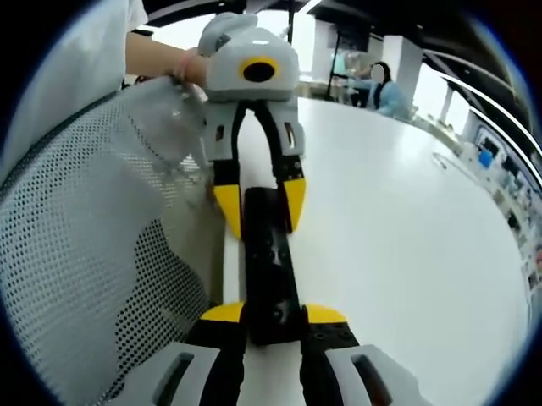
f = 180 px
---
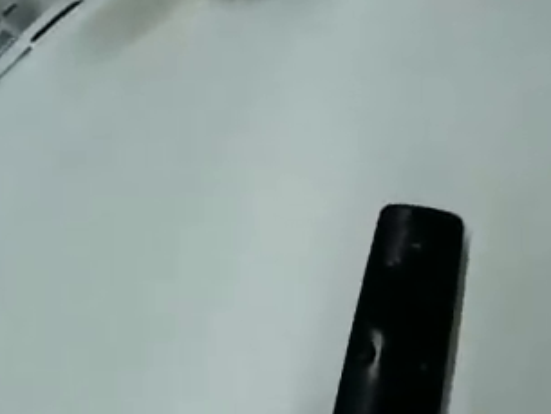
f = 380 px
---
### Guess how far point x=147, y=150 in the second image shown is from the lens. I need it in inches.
9.8 inches

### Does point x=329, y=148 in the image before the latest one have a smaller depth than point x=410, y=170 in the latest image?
no

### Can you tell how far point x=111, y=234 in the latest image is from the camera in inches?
8.6 inches

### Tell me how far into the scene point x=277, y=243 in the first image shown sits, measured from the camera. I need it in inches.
5.5 inches

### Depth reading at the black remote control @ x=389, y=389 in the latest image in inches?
4.7 inches

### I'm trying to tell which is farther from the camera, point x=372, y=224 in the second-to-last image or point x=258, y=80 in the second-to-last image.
point x=372, y=224 in the second-to-last image

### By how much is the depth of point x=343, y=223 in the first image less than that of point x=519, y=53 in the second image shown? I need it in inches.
1.5 inches

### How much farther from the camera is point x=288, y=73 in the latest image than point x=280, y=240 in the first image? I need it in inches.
4.4 inches

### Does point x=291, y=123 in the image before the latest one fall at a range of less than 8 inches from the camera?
yes

